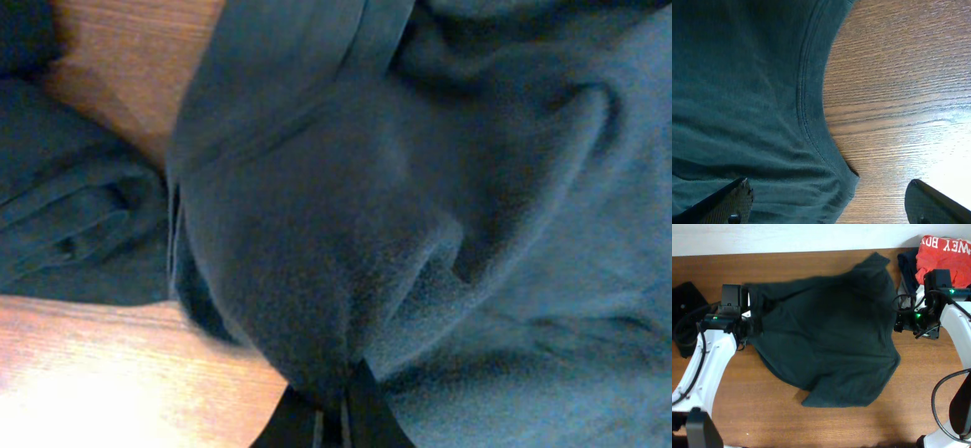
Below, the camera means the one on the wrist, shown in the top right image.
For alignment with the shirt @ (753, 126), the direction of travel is left.
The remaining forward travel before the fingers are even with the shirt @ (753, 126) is 4.5 inches.
